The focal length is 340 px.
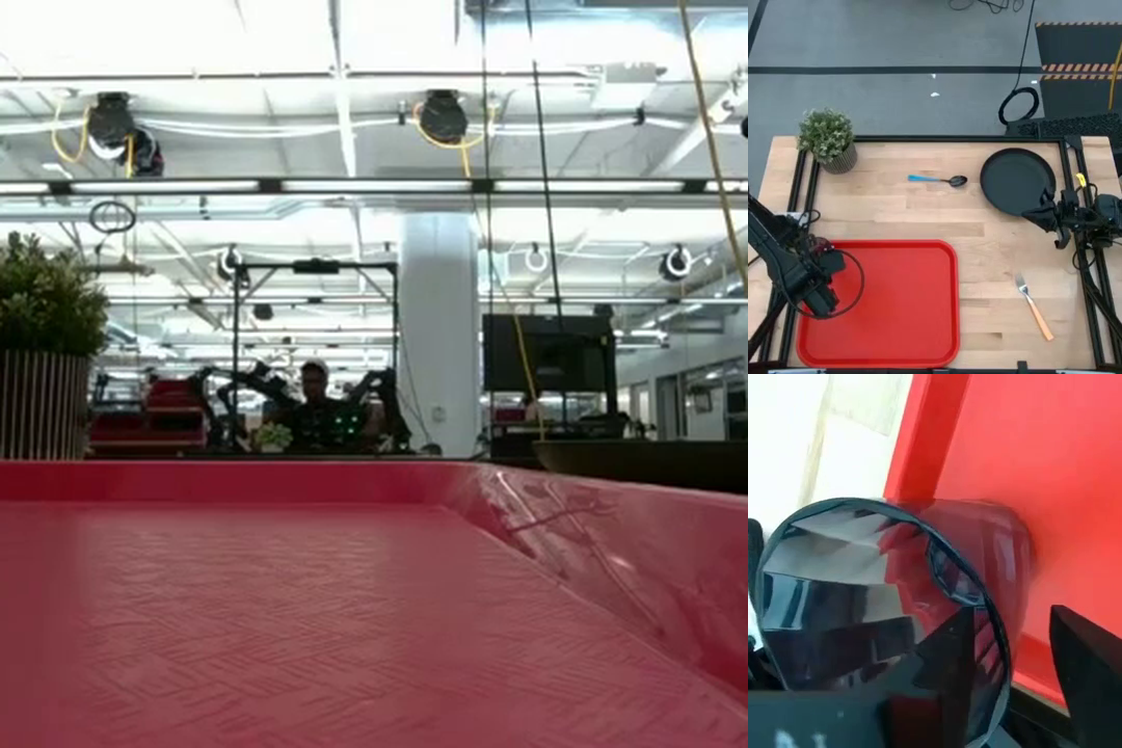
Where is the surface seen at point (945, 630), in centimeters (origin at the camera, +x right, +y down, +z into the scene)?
(0.3, 1.7, 8.5)

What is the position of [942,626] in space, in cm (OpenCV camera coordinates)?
(0.2, 1.7, 8.8)

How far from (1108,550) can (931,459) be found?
0.370 ft

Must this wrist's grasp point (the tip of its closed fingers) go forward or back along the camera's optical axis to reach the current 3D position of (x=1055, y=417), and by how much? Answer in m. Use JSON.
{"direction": "forward", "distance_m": 0.061}

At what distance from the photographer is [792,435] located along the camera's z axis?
24.9cm

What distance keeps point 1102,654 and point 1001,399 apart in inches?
6.07

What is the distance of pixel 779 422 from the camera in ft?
0.82

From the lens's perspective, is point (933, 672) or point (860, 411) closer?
point (933, 672)

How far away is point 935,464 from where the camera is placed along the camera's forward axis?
0.20 meters

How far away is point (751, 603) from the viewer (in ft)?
0.94

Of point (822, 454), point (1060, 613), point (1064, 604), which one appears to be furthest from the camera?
point (822, 454)

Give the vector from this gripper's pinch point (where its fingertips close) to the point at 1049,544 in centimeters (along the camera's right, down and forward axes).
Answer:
(4.2, -3.0, 8.1)

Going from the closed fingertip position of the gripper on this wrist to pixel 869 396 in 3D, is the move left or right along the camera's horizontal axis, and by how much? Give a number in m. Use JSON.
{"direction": "left", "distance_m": 0.064}

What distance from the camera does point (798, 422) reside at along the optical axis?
243 millimetres

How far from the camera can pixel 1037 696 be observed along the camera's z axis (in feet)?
0.69

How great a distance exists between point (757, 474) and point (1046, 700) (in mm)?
266

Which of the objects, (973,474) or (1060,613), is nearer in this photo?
(1060,613)

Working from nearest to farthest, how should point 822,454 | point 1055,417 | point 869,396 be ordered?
point 1055,417 < point 869,396 < point 822,454

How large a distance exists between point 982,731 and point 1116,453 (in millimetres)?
145

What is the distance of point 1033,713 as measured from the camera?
0.20 m

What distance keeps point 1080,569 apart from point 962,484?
85 mm

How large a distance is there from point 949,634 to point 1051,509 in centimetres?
12.7

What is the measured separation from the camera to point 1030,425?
175 millimetres

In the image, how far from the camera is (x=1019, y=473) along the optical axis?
184 mm

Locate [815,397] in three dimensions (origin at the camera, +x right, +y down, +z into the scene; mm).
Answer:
(-77, -107, 231)

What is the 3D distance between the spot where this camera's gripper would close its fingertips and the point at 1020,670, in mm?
113

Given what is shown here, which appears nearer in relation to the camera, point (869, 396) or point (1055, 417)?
point (1055, 417)
